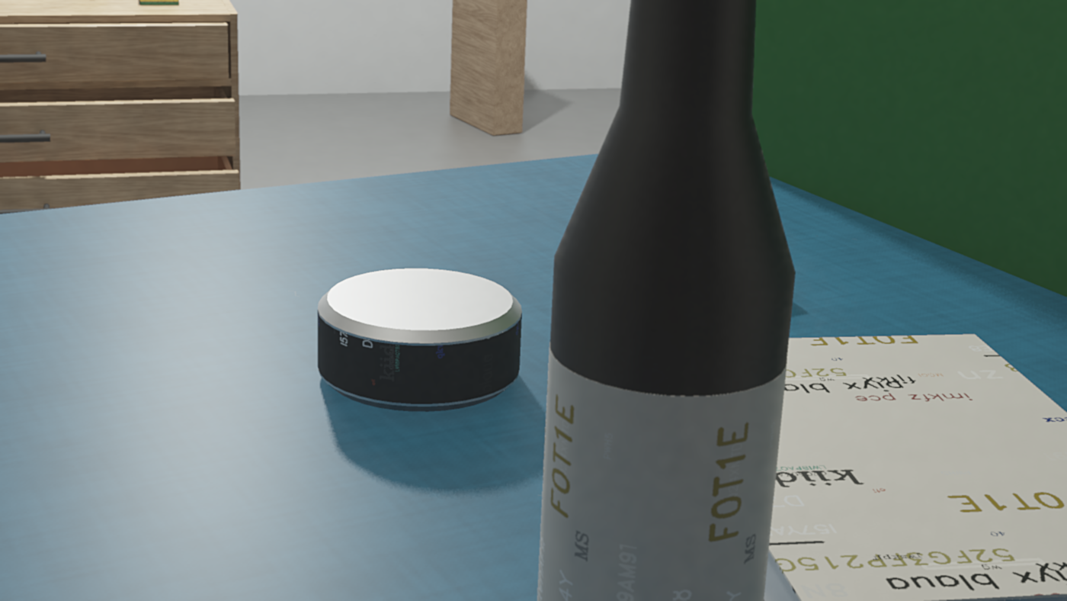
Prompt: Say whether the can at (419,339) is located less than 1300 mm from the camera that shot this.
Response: yes

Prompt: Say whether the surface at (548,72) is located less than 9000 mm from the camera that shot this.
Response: yes

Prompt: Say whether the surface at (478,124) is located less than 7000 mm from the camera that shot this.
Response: yes

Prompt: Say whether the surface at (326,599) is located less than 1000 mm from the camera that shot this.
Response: yes

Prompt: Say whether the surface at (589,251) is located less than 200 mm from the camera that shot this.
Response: no

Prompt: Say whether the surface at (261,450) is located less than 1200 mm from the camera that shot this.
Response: yes

